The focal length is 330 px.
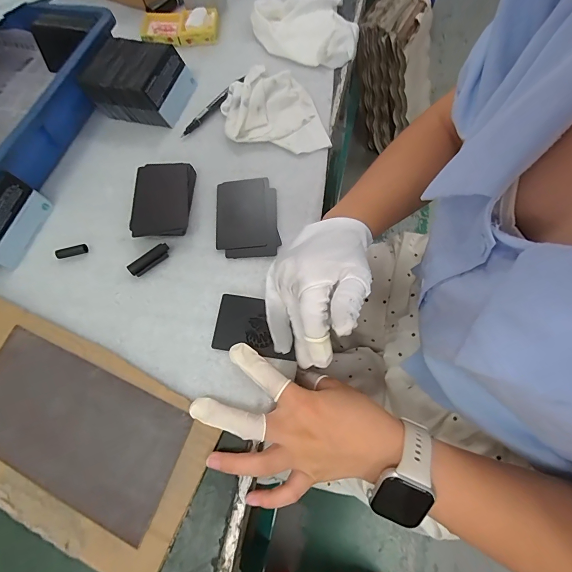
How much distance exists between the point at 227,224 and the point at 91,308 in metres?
0.161

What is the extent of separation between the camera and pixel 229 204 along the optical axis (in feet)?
1.210

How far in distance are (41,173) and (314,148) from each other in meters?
0.318

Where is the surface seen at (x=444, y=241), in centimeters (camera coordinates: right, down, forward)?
(12.9, -3.6, 27.0)

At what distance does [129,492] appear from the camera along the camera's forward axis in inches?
10.23

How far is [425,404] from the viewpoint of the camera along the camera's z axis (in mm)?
362

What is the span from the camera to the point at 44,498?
10.38 inches

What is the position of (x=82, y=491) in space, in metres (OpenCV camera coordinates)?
(-0.160, 0.161, 0.260)

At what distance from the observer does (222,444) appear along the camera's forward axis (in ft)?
0.921

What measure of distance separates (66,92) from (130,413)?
0.370 metres

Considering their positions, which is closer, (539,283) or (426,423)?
(539,283)

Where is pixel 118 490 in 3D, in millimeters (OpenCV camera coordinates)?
(-132, 161, 260)

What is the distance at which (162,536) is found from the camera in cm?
25.1

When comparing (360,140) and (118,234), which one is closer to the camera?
(118,234)

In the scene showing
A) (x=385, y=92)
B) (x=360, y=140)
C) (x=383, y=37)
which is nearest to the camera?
(x=383, y=37)

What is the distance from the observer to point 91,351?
30.8 cm

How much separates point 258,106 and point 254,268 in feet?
0.681

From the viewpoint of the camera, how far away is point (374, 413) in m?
0.265

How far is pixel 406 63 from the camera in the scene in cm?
105.4

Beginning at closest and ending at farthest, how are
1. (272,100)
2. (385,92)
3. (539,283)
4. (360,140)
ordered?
(539,283), (272,100), (385,92), (360,140)

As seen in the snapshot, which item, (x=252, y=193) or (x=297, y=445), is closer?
(x=297, y=445)

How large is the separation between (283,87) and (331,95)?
6.4 cm

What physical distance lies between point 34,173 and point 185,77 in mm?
217
